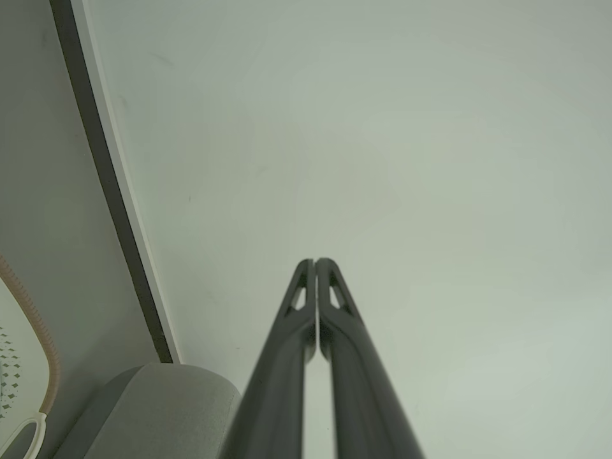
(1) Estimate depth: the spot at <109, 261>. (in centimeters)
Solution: Looks like 73.5 cm.
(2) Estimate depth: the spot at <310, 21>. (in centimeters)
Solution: Looks like 55.2 cm.
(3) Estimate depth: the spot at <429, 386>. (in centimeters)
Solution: Looks like 94.4 cm.
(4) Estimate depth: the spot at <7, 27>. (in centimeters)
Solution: Looks like 47.5 cm.
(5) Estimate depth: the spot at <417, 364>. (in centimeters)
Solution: Looks like 90.4 cm.
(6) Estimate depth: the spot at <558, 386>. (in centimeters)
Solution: Looks like 91.6 cm.
